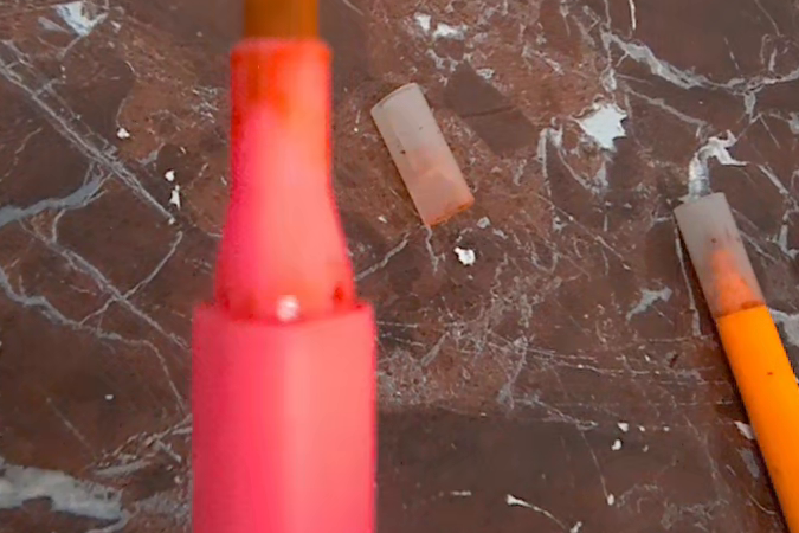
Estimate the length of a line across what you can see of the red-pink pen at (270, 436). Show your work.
Real size ≈ 1.4 cm
Endpoints: (193, 436), (374, 436)
Size in pixels = 374 − 193 = 181 px
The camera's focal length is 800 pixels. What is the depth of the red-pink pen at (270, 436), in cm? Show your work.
Distance = focal length × real size / size in pixels = 800 × 1.4 / 181 = 6.2 cm
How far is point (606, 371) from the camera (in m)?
0.235
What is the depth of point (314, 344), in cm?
6.1
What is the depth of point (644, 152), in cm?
27.2
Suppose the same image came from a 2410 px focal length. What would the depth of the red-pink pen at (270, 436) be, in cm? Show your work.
Distance = focal length × real size / size in pixels = 2410 × 1.4 / 181 = 18.6 cm
